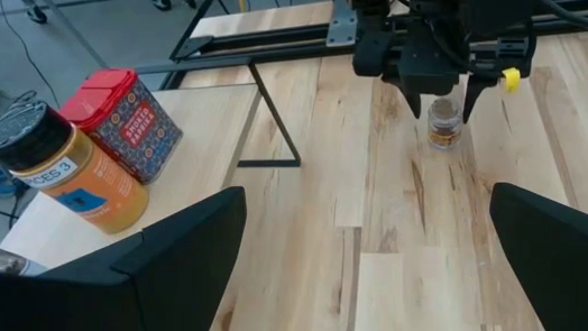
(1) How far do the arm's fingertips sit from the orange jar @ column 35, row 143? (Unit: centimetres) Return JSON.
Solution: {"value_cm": 23.1}
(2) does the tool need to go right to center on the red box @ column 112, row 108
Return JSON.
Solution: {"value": false}
